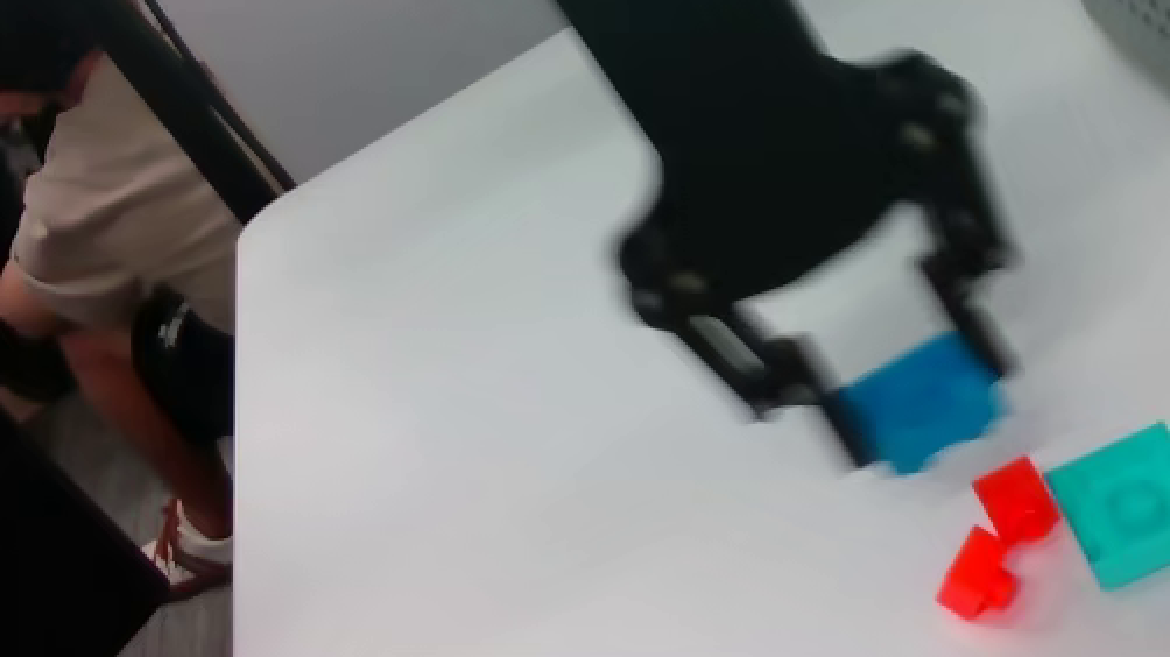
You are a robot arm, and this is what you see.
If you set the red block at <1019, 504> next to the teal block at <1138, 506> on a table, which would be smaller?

red block

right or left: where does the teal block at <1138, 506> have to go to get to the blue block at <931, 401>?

left

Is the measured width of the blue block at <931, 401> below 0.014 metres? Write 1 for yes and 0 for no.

0

